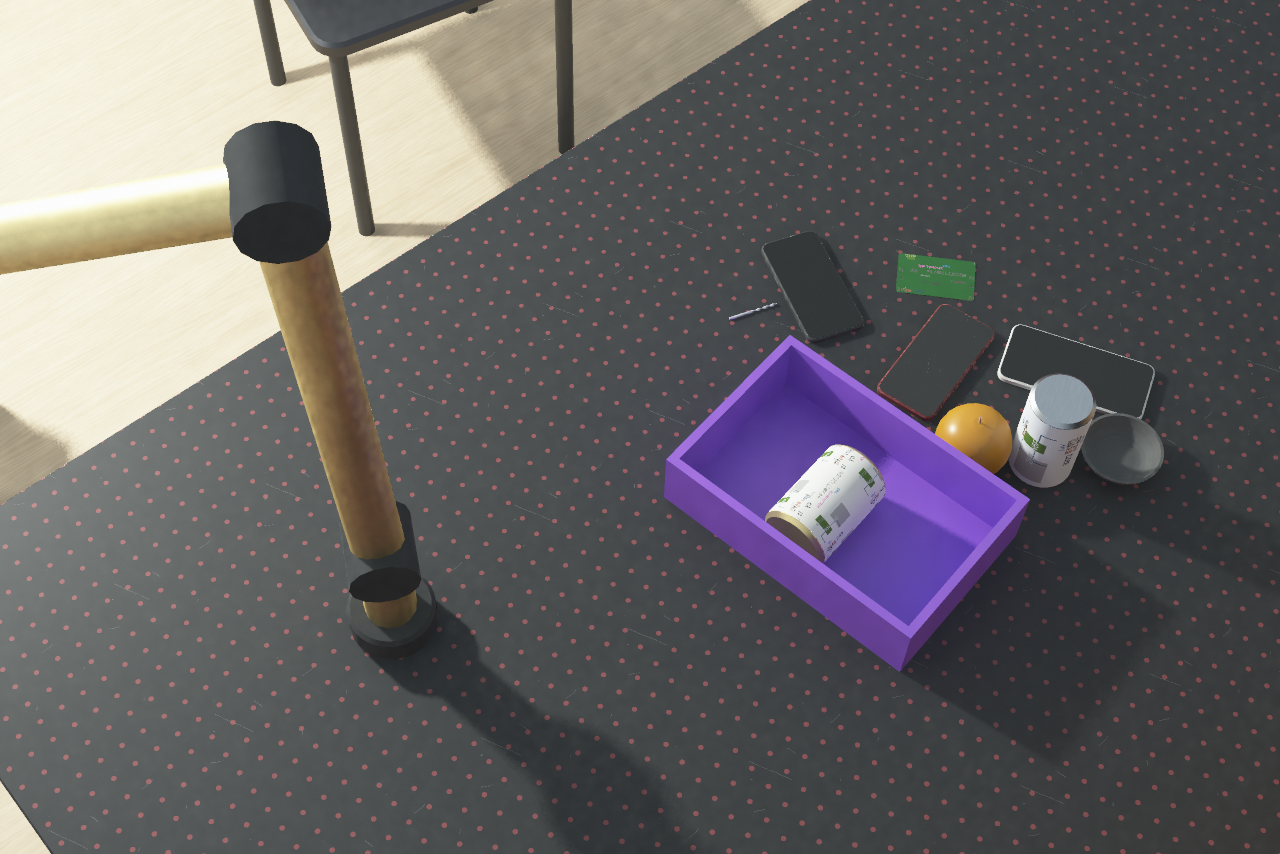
### What distance separates the bowl at pixel (1122, 449) from the camera? [m]
1.97 meters

### what depth is the can at pixel (1052, 430) at
[m]
1.85 meters

### 3.3 meters: is the phone at pixel (812, 287) farther than that from the camera?
no

### At what distance from the camera does the surface at (1025, 477) appear? [m]
1.94 meters

### Find the real distance, not the image one, between the phone at pixel (812, 287) and the can at pixel (1052, 430). [m]
0.34 meters

